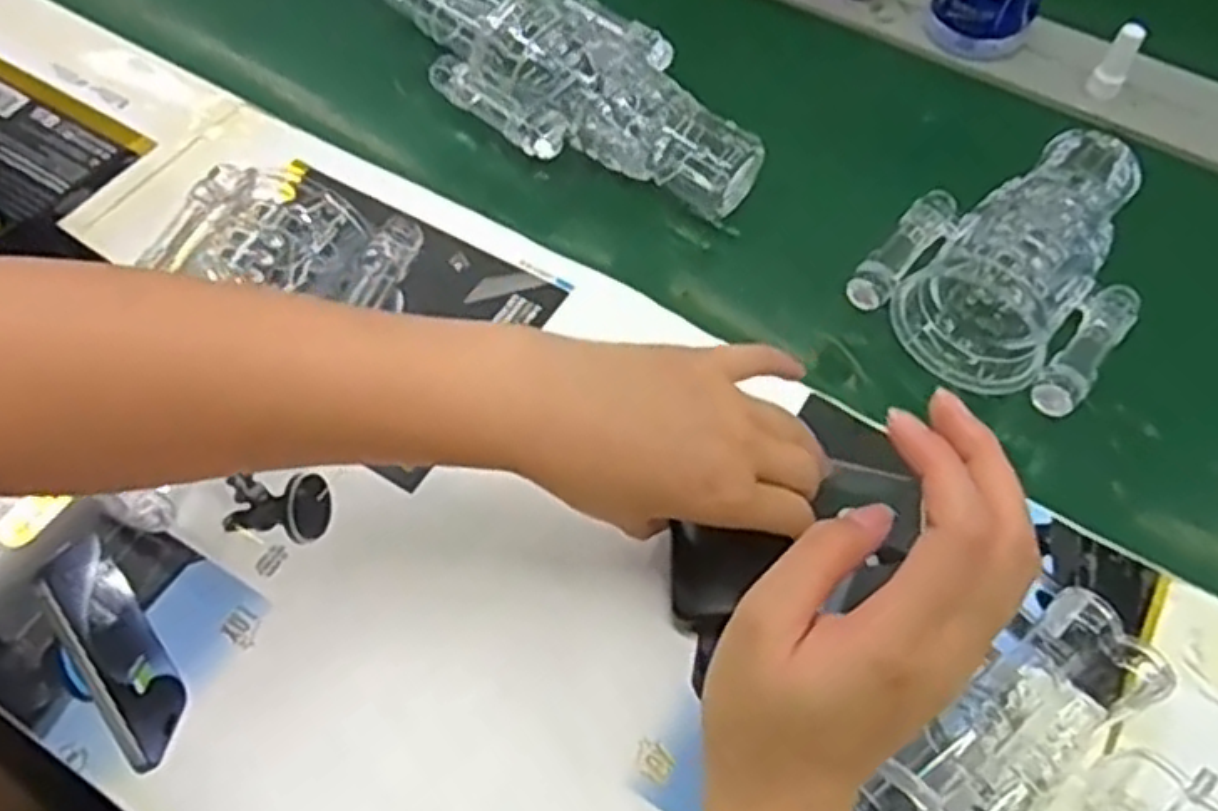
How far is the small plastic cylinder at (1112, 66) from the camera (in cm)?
65.2
